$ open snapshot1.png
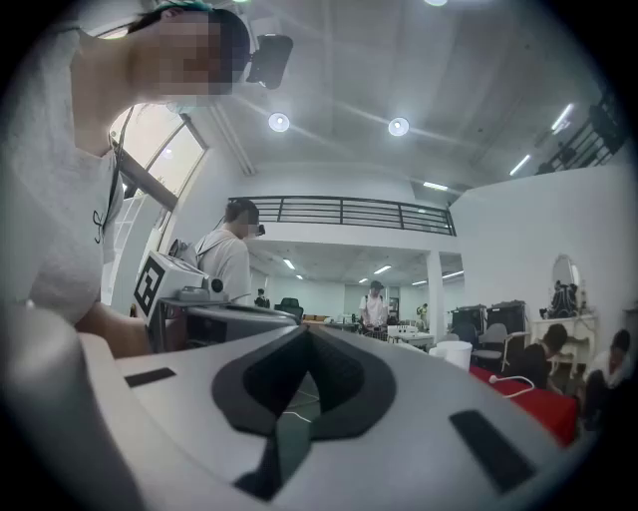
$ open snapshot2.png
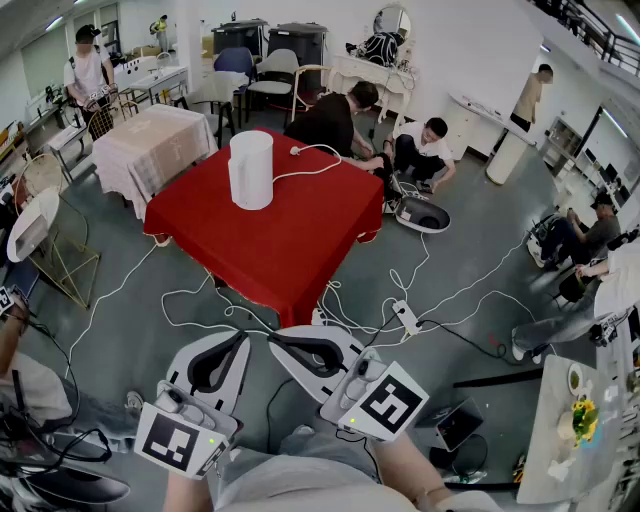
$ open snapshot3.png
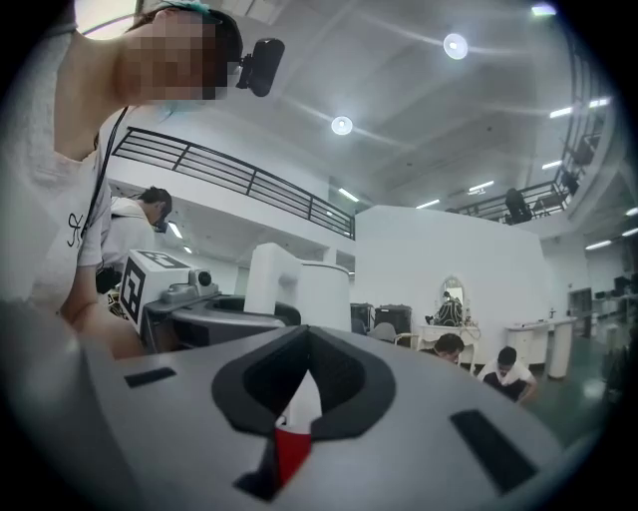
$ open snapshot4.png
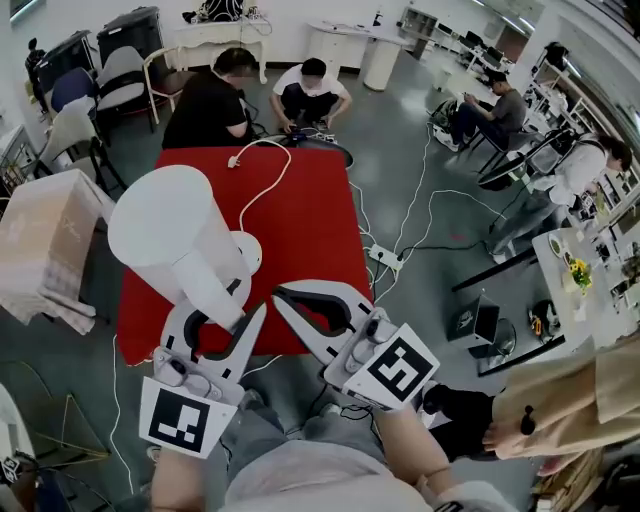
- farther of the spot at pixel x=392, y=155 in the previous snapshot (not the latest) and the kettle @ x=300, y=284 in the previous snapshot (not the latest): The spot at pixel x=392, y=155 in the previous snapshot (not the latest)
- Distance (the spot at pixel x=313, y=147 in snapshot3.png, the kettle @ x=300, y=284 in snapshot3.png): 4.6m
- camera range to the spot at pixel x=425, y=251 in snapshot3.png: 2.5m
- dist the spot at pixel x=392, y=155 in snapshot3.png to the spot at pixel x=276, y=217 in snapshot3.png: 3.9m
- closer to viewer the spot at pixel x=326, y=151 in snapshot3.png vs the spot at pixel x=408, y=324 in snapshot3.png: The spot at pixel x=408, y=324 in snapshot3.png
